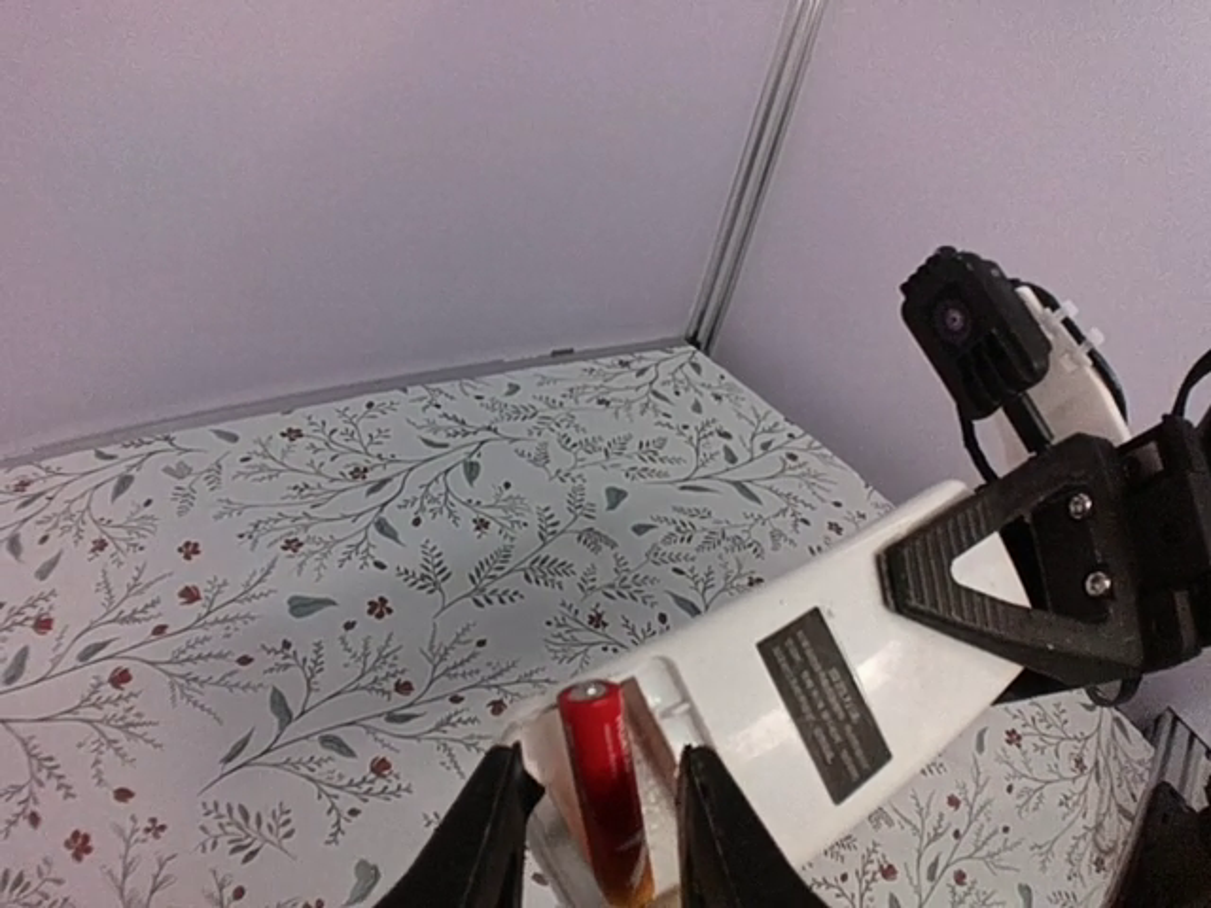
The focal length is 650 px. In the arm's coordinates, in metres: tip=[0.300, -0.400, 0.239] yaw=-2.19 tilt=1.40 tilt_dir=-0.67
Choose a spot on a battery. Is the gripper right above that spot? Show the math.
Battery: pixel (591, 704)
Spot straight below the gripper: (602, 778)
Offset right in the image ~ -0.004 m
Offset up in the image ~ 0.008 m
Image right, in the arm's axes = (cos(yaw), sin(yaw)) = (cos(-2.19), sin(-2.19)) = (-0.580, -0.814)
Image up, in the arm's axes = (-sin(yaw), cos(yaw)) = (0.814, -0.580)
Move = offset right * image right + offset up * image up = -0.004 * (-0.580, -0.814) + 0.008 * (0.814, -0.580) = (0.009, -0.001) m
Goal = tip + move = (0.300, -0.400) + (0.009, -0.001) = (0.309, -0.401) m
Length of the move = sqrt(0.009**2 + (-0.001)**2) = 0.009 m
Lined up (within 0.02 m)? 0.009 < 0.02, so yes
